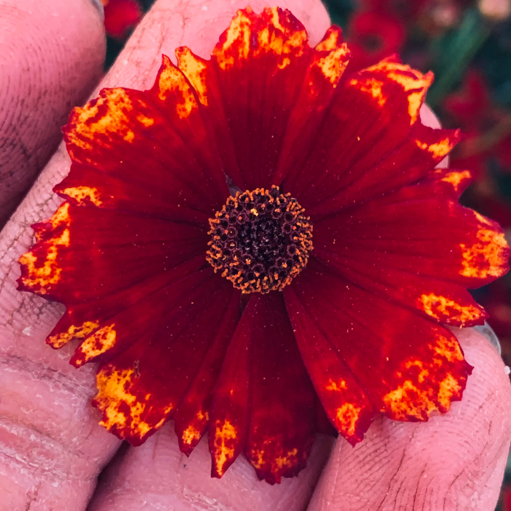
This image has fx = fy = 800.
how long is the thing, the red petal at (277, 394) 1.6 centimetres.
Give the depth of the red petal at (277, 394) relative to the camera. 6.8 centimetres.
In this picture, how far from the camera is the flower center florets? 6.9 centimetres.
